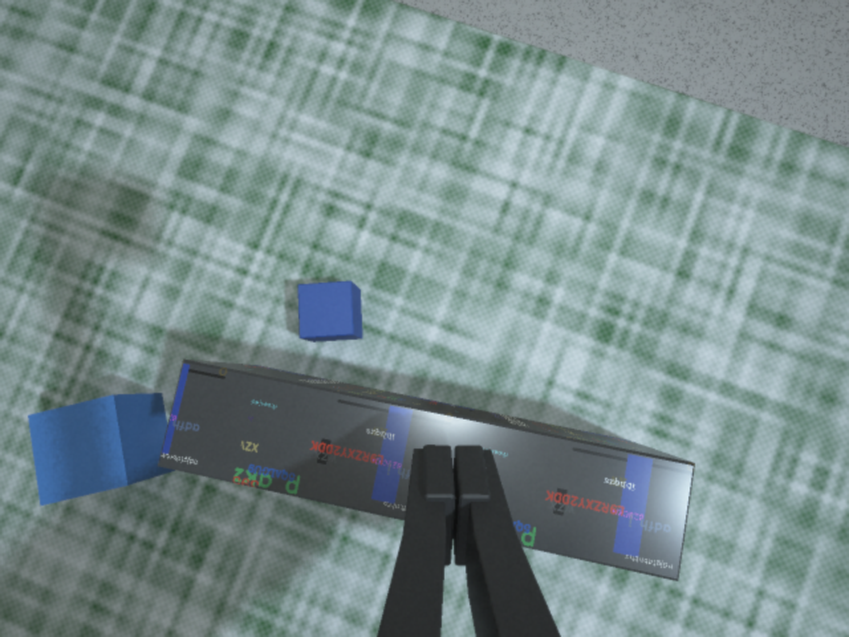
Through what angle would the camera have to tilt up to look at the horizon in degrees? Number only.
82

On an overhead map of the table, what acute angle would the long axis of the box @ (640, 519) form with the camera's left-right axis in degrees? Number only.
11

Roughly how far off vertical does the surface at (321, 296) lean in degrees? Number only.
90

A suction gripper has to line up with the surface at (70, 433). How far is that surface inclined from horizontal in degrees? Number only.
0

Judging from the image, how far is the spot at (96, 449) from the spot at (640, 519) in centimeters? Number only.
17.9

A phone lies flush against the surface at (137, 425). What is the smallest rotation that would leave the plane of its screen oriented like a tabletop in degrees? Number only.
90

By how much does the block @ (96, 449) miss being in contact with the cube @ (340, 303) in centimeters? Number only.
6.6

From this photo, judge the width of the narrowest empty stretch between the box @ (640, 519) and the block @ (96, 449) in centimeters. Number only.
2.9

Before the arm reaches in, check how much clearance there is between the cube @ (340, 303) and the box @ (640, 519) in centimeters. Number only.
1.3

